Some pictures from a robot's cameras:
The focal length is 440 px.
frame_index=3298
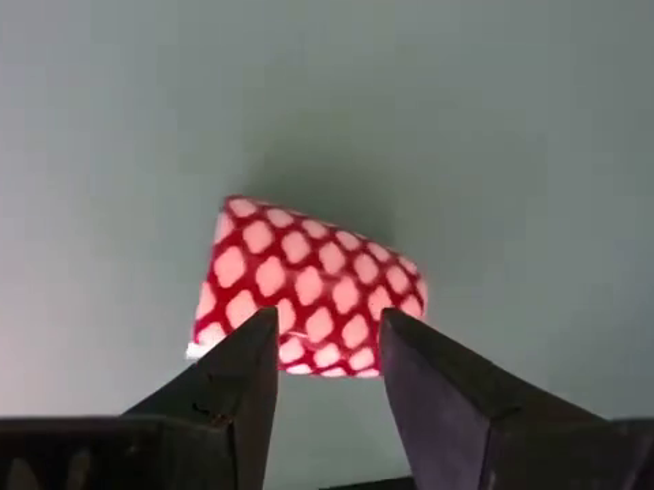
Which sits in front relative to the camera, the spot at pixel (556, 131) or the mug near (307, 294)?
The mug near (307, 294)
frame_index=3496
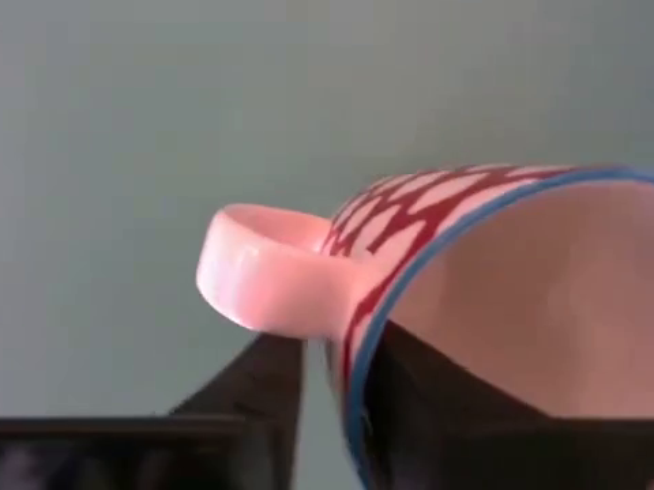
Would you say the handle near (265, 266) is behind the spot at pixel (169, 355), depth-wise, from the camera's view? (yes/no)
No
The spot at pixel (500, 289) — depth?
5.5 inches
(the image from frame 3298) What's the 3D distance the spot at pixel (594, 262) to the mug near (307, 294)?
7.5 inches
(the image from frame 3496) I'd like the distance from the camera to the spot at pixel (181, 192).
6.7 inches
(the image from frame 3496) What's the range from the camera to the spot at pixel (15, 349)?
6.7 inches
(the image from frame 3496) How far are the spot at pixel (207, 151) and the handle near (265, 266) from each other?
3.8 inches
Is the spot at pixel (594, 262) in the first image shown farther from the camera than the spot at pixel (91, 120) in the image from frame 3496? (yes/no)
Yes
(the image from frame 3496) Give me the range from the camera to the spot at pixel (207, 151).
6.6 inches
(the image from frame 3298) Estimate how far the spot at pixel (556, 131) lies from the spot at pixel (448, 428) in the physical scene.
8.6 inches
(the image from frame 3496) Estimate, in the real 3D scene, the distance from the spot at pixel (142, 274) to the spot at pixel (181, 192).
1.5 inches
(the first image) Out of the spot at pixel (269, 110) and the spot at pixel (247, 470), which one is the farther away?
The spot at pixel (269, 110)
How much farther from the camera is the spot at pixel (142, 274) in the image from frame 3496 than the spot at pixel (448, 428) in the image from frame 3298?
4.0 inches
